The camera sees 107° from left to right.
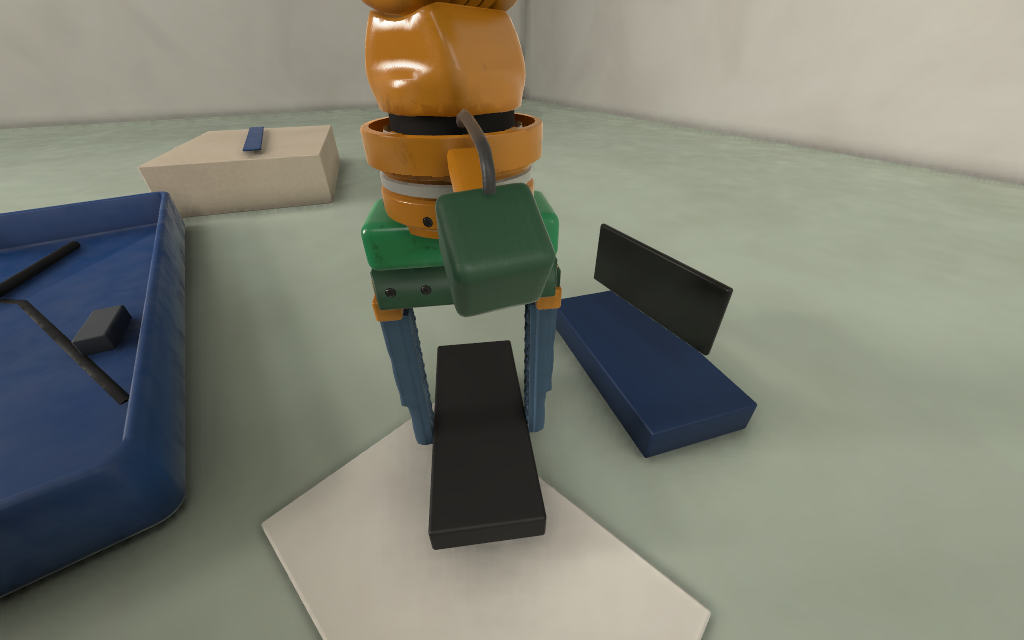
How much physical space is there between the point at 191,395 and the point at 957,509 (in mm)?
567

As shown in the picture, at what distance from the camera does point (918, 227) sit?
62.9 centimetres

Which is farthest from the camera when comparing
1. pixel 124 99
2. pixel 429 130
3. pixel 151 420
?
pixel 124 99

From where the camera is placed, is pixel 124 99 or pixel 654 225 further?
pixel 124 99

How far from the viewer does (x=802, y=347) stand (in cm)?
37.5

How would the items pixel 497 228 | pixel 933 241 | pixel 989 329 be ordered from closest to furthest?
pixel 497 228
pixel 989 329
pixel 933 241

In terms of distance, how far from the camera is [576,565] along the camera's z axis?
21.2 cm

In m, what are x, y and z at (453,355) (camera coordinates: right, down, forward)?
(-0.046, 0.028, 0.298)

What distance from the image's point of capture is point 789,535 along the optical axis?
229 mm

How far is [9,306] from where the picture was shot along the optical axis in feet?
1.407

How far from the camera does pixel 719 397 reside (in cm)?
28.4

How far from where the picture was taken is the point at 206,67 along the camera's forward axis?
5.688 feet

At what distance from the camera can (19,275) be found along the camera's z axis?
1.533 ft

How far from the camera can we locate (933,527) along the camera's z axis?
0.233 meters

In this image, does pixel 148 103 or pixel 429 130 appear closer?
pixel 429 130

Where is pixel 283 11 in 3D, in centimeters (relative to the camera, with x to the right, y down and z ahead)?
(-105.4, -142.2, 175.6)

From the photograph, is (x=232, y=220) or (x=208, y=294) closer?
(x=208, y=294)

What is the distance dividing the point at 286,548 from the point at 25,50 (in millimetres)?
2473

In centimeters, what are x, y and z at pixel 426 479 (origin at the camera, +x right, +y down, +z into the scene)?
(-5.7, 10.7, 25.6)

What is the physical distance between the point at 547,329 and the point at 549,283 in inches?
1.38

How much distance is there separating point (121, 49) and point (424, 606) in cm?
247.2

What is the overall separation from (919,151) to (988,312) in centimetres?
82.6

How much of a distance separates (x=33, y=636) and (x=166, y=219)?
498 mm
